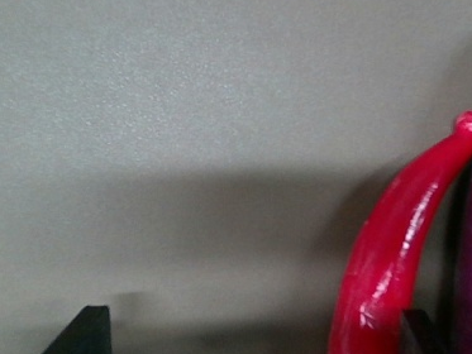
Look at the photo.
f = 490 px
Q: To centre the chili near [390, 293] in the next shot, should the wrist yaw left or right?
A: right
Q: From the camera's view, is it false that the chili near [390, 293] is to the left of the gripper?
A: yes
